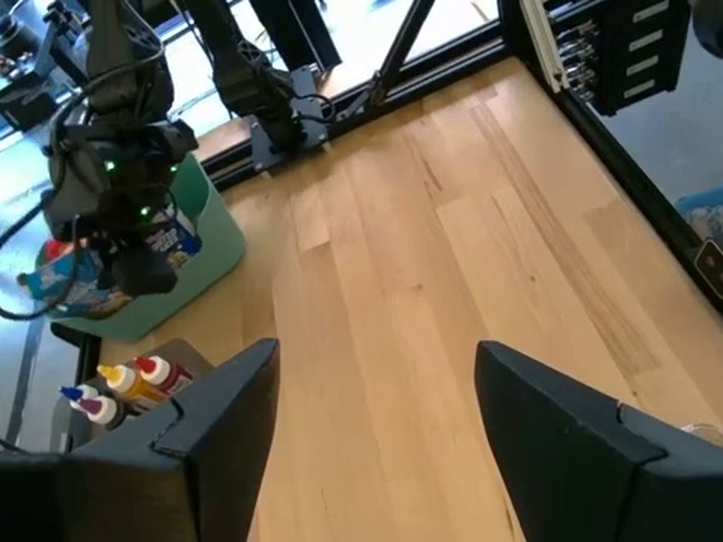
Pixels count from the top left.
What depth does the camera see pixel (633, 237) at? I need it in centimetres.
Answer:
51.5cm
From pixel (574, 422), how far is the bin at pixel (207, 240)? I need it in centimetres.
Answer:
60.5cm
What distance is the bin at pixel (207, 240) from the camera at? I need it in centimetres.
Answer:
62.5cm
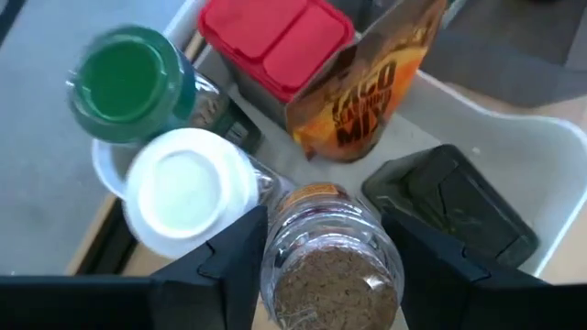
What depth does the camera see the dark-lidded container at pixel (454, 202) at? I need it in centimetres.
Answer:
12.5cm
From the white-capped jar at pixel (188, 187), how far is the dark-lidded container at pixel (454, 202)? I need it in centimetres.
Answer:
10.7cm
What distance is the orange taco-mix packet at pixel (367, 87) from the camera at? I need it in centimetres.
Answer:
12.8cm
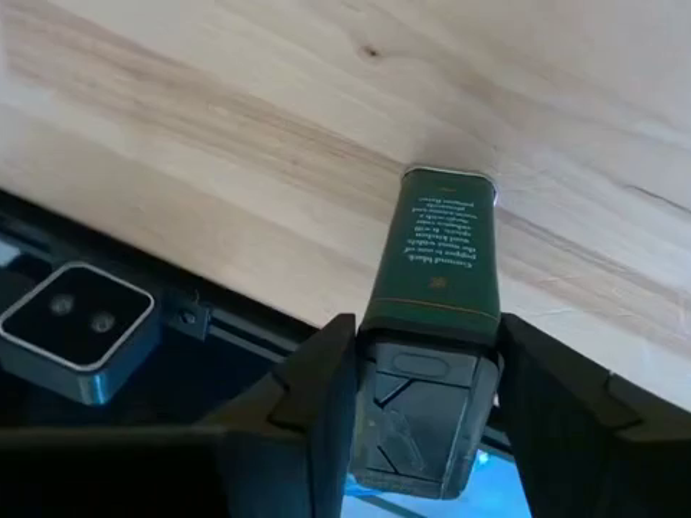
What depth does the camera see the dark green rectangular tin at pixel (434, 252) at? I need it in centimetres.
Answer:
11.3cm
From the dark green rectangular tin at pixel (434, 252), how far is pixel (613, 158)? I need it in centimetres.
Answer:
7.2cm
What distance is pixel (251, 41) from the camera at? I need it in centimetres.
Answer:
15.1cm
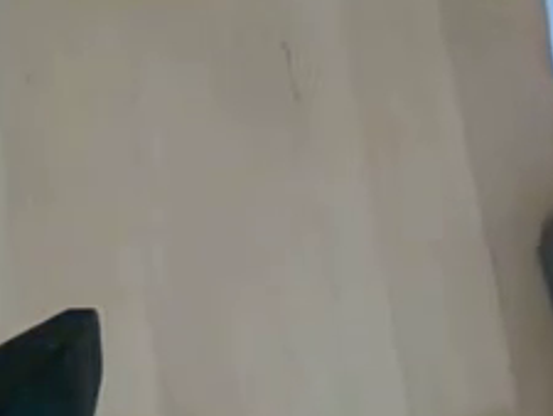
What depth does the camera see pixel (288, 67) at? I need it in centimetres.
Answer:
32.7cm
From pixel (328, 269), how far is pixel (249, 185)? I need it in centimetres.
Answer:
4.4cm
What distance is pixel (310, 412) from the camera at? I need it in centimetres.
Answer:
29.4cm
